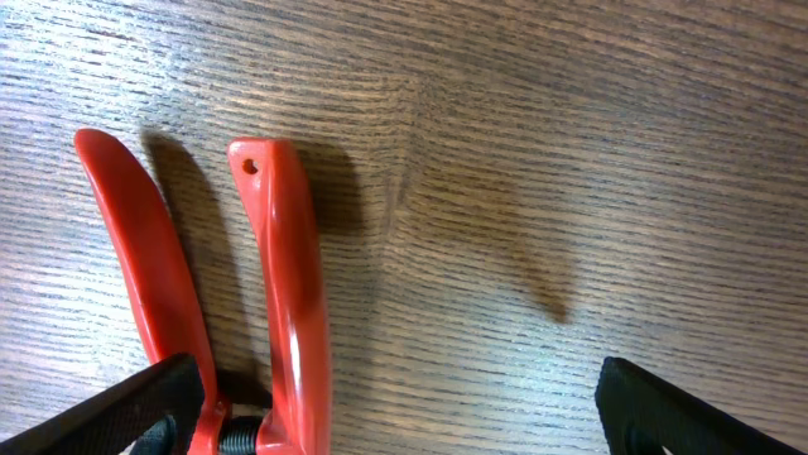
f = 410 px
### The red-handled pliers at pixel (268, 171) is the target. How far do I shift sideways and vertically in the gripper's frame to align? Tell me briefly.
Shift 2.9 cm left and 4.4 cm up.

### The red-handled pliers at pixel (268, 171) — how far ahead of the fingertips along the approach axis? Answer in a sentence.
To be level with the red-handled pliers at pixel (268, 171), the gripper must still advance 1.6 cm.

